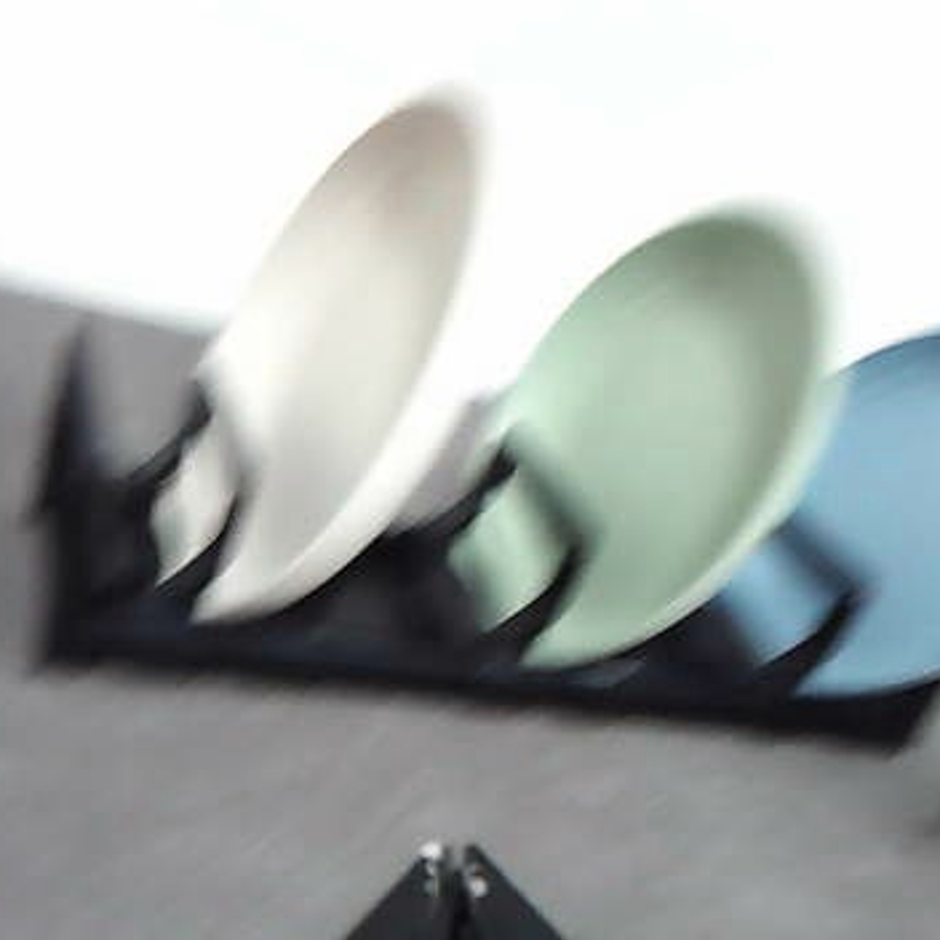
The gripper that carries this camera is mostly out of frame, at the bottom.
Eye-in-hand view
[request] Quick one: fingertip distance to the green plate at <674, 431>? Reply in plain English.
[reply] The green plate at <674, 431> is 0.423 meters away.
